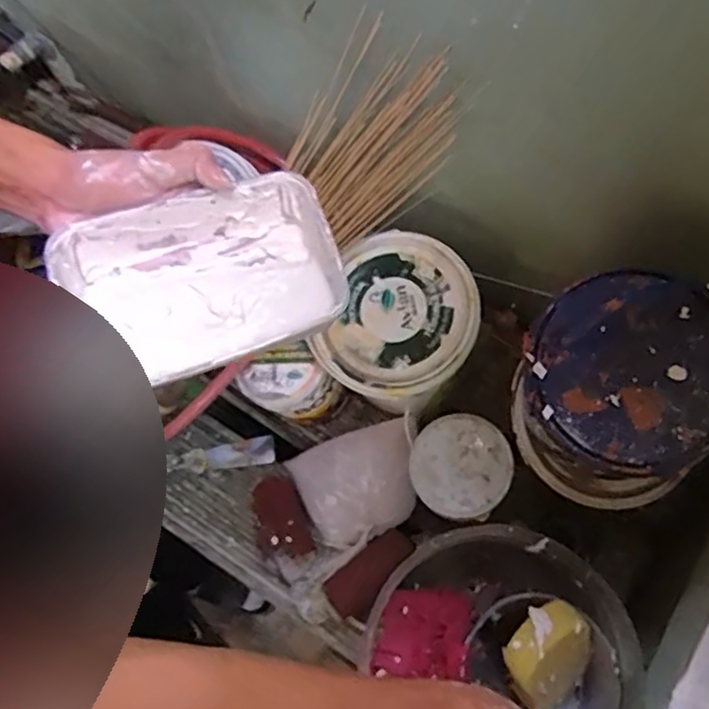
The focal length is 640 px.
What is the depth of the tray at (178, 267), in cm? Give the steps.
Opposite edges: (50, 281), (319, 200)
Actual size ~ 18.2 cm
Apparent size = sqrt((319 - 50)**2 + (281 - 200)**2) = 281 px
Distance from the camera = focal length * actual size / apparent size = 640 * 18.2 / 281 = 41.5 cm
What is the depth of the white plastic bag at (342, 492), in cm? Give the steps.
Opposite edges: (297, 491), (410, 444)
Actual size ~ 14.6 cm
Apparent size = sqrt((410 - 297)**2 + (491 - 444)**2) = 122 px
Distance from the camera = focal length * actual size / apparent size = 640 * 14.6 / 122 = 76.6 cm
